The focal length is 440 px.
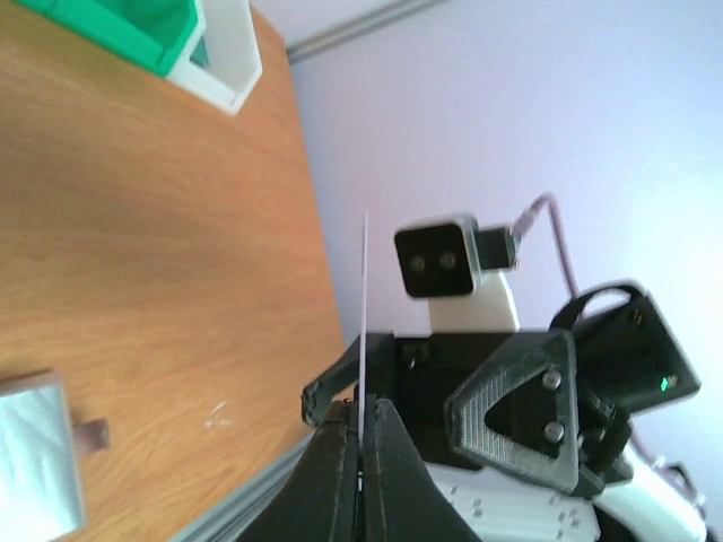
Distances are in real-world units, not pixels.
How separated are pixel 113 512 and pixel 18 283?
0.582 ft

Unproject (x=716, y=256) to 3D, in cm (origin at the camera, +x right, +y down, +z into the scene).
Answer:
(53.4, -1.6, 65.2)

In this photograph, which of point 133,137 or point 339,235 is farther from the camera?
point 339,235

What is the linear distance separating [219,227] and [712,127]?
0.72 metres

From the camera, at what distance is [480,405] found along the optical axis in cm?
15.8

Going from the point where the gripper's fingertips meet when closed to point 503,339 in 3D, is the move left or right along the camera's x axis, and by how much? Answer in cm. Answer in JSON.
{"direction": "right", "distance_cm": 6.9}

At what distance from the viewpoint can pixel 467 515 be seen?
460mm

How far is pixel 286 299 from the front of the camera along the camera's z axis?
24.94 inches

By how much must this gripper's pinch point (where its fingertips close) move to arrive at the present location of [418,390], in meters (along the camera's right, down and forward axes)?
(0.031, 0.030, 0.136)

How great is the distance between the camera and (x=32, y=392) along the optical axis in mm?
262

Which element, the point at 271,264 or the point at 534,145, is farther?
the point at 534,145

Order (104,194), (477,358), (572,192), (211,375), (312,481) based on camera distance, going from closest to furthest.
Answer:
1. (312,481)
2. (477,358)
3. (104,194)
4. (211,375)
5. (572,192)

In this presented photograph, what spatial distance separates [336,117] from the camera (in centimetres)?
85.9

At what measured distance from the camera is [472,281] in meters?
0.23

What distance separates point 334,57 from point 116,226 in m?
0.64

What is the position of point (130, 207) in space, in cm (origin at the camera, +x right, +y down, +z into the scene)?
(-20.7, -5.5, 40.0)

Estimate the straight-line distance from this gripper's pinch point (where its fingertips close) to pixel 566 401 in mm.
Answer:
132

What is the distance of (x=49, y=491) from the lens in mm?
263

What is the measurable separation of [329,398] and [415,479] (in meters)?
0.13

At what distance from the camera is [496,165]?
0.76 metres

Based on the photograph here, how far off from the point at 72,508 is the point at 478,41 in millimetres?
841

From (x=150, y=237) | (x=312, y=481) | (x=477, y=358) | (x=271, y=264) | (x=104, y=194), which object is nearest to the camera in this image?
(x=312, y=481)

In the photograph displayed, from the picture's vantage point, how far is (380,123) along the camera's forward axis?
2.722 feet

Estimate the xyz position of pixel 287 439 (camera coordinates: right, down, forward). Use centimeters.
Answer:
(-8.9, 21.7, 55.6)

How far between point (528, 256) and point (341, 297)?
33.7 centimetres

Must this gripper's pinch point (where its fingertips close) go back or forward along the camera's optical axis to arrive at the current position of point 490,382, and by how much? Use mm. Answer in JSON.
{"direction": "forward", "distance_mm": 69}

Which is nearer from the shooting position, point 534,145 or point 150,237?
point 150,237
